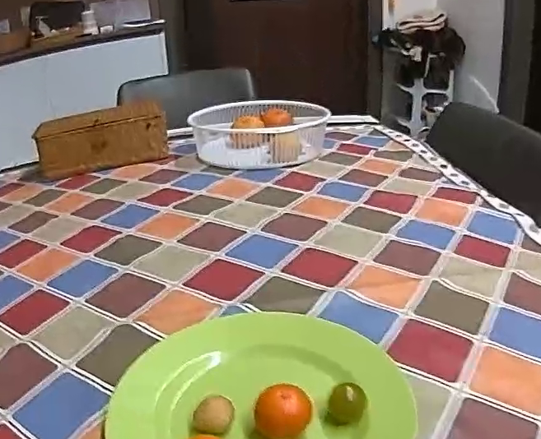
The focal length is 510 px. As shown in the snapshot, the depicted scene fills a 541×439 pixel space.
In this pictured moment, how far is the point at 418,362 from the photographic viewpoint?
0.403 meters

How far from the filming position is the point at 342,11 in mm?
2389

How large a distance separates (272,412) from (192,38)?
2.260 meters

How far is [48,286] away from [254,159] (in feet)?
1.391

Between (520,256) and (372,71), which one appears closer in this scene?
(520,256)

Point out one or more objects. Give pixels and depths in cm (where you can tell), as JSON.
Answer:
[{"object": "tan woven wicker box", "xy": [101, 139], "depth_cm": 92.6}, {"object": "white plastic mesh basket", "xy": [260, 131]}]

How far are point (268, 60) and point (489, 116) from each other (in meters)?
1.735

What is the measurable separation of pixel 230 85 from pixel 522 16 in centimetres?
120.3

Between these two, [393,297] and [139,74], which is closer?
[393,297]

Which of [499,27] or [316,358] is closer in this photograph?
[316,358]

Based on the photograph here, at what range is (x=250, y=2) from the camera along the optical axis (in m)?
2.292

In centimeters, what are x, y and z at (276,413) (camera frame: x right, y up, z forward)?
(0.4, -12.6, 31.2)

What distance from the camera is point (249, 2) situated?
7.505 ft

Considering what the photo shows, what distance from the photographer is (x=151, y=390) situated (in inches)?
14.16

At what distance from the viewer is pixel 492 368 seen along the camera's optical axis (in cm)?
39.1

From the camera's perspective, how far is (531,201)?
69.0 centimetres

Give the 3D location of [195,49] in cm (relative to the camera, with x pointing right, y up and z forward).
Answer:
(-34.7, 83.2, 233.4)

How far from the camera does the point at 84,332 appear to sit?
0.460 m
